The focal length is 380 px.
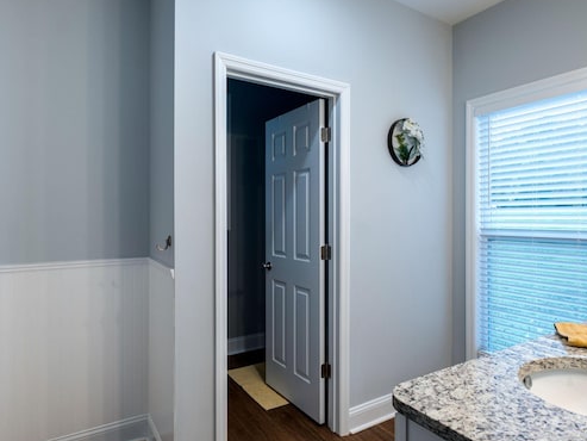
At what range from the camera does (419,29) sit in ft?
8.60

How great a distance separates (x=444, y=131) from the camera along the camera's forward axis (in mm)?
2778

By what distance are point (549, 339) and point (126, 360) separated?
2.10m

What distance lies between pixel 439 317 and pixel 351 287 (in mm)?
893

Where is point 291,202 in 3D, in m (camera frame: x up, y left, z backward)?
(0.13, 0.01, -2.68)

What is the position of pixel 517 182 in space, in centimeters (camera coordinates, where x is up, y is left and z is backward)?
(24, -145, -242)

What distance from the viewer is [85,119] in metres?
2.10

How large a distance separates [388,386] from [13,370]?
2.13m

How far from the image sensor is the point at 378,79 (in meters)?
2.43

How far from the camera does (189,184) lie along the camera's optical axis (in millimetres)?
1809

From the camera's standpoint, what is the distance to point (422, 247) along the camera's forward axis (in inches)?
105

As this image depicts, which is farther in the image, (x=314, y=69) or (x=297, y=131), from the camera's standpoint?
(x=297, y=131)

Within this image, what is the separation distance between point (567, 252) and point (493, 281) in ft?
1.69

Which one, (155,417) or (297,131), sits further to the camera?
(297,131)

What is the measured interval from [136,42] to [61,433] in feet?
7.16

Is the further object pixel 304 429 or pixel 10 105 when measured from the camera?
pixel 304 429

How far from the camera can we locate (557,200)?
87.2 inches

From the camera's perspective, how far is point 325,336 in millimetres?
2415

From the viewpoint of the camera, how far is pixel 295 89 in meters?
2.15

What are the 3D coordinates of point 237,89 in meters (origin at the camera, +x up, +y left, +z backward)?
(1.22, 0.52, -3.55)

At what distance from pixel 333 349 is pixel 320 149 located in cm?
123
